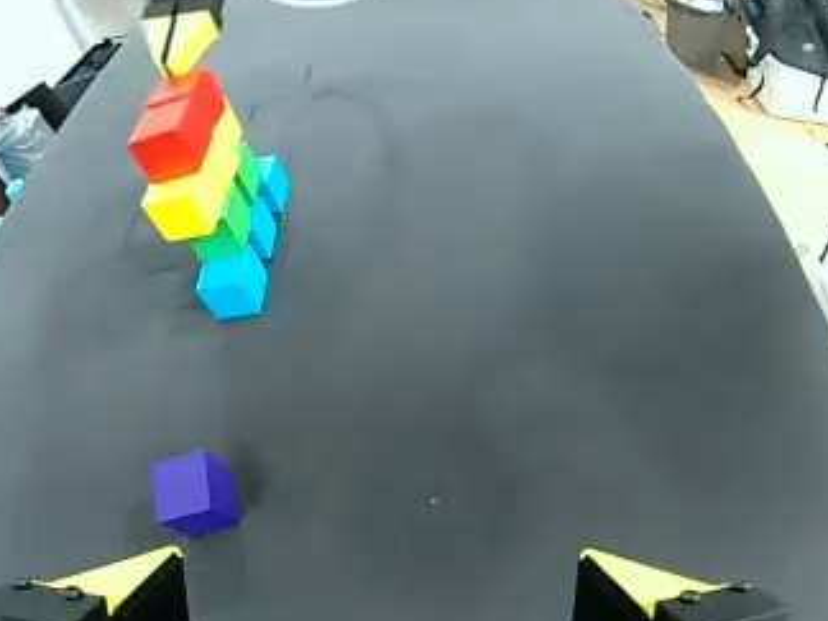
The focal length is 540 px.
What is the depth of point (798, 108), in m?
1.250
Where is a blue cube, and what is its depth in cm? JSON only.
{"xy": [231, 287], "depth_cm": 29.3}
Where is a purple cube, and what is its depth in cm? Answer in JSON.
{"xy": [195, 497], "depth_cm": 22.8}
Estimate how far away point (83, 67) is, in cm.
218.9
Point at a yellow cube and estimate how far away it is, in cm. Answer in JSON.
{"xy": [185, 208], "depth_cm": 25.2}
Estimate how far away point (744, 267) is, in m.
0.259
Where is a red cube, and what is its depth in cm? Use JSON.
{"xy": [175, 131], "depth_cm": 22.9}
